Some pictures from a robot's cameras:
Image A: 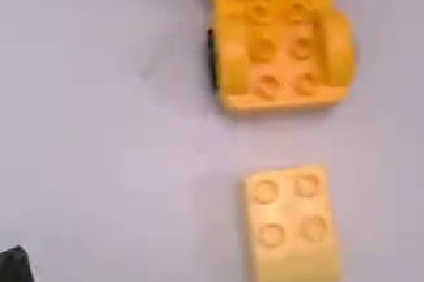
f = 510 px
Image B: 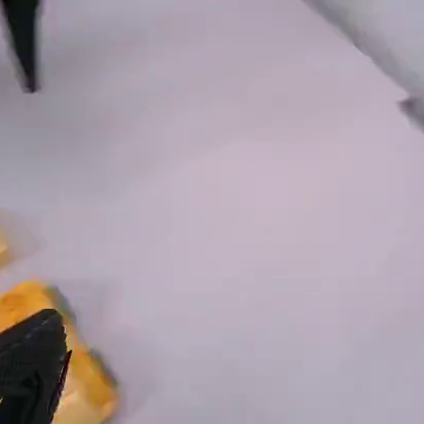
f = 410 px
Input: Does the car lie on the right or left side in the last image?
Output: left
